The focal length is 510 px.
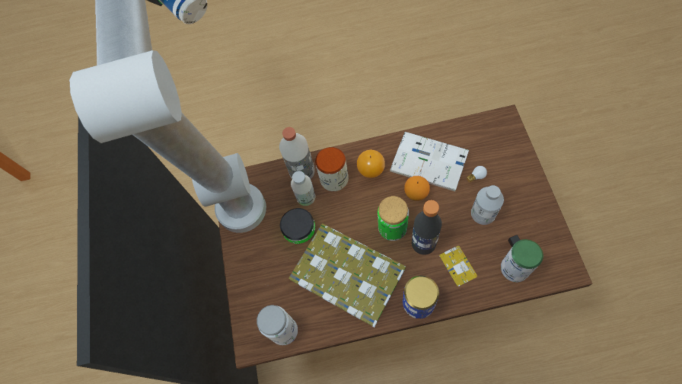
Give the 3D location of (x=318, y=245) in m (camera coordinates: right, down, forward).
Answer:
(-0.055, 0.131, 1.241)

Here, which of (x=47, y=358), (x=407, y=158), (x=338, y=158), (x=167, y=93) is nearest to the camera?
(x=167, y=93)

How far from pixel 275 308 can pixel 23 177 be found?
1653mm

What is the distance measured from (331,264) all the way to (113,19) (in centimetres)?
71.6

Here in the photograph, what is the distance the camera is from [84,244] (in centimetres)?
82.4

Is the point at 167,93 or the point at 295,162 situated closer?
the point at 167,93

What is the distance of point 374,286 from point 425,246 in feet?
0.493

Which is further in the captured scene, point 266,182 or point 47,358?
point 47,358

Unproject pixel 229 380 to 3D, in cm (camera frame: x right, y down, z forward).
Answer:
(-31.3, 52.8, 142.3)

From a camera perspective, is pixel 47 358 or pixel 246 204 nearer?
pixel 246 204

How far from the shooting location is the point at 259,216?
4.167ft

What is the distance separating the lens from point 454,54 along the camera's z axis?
2.255 meters

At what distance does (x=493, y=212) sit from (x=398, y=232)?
0.734 feet

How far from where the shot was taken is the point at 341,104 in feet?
7.206

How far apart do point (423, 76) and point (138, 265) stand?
158.0 cm

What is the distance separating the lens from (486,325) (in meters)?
1.773

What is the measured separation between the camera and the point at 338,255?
1227mm

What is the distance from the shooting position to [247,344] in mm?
1173

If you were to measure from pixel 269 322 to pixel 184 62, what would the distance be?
1.685 meters

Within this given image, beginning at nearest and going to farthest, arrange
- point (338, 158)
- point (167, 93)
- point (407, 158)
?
1. point (167, 93)
2. point (338, 158)
3. point (407, 158)

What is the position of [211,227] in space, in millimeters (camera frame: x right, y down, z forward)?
(-412, 112, 1610)

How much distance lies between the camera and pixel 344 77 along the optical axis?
225.4cm

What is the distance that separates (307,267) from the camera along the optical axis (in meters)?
1.221
